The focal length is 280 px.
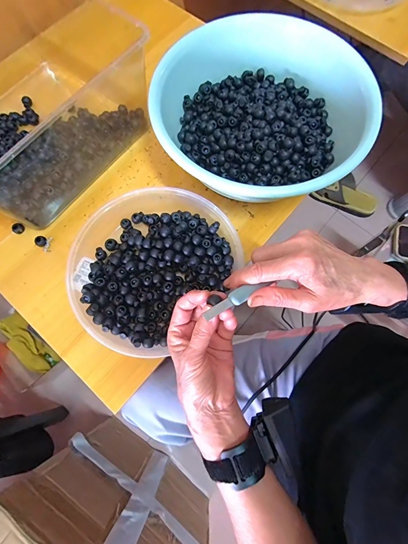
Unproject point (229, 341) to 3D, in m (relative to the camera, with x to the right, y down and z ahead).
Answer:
(0.027, 0.074, 0.298)

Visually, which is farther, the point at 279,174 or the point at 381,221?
the point at 381,221

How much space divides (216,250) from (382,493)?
28.9 cm

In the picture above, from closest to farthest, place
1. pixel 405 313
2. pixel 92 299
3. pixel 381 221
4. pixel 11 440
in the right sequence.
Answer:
pixel 405 313 < pixel 92 299 < pixel 11 440 < pixel 381 221

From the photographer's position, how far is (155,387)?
0.377 metres

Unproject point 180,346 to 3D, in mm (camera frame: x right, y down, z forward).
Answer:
(-24, 76, 287)

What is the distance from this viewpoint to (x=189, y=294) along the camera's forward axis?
28.2 centimetres

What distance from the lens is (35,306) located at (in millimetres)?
393

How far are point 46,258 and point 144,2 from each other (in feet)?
1.763

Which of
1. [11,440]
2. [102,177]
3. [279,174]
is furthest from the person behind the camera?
[11,440]

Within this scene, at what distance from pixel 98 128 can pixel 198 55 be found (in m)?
0.190

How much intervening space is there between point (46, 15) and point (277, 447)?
79.0 cm

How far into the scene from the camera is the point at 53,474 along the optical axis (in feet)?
1.523

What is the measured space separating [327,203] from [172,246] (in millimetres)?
770

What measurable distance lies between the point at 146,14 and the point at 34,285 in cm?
57.1

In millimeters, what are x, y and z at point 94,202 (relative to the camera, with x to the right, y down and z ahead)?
(-171, -109, 443)

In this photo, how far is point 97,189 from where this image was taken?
44.9cm

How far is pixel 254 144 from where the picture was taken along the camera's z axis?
0.398m

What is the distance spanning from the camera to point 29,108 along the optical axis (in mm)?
485

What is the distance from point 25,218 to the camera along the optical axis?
390 mm

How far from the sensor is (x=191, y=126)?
0.450 metres

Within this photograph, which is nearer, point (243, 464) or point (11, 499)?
point (243, 464)

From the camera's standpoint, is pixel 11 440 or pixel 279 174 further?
pixel 11 440
